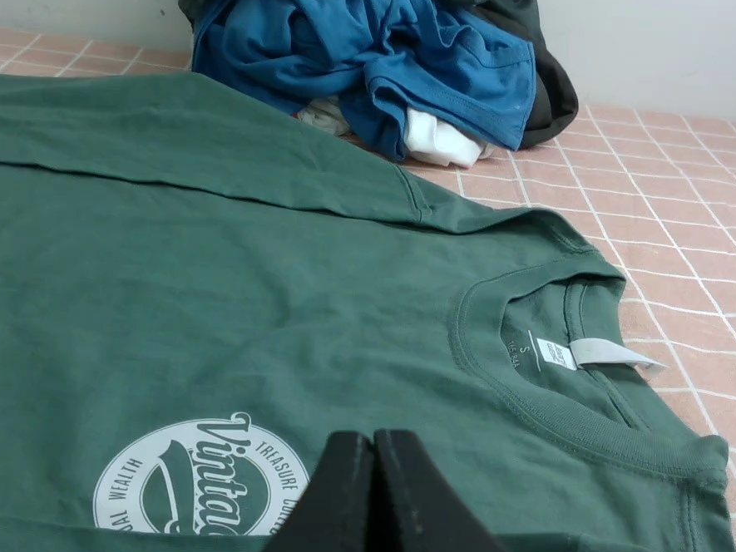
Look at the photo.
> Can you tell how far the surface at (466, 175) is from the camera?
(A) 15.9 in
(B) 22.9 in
B
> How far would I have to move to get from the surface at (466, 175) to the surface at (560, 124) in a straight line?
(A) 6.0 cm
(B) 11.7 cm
B
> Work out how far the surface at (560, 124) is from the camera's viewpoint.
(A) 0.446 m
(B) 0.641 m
B
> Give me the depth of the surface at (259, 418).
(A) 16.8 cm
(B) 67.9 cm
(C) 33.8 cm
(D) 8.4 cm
C
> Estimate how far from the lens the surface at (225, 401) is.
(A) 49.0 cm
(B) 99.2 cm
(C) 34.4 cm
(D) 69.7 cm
C
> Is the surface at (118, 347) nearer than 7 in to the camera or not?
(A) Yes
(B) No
B
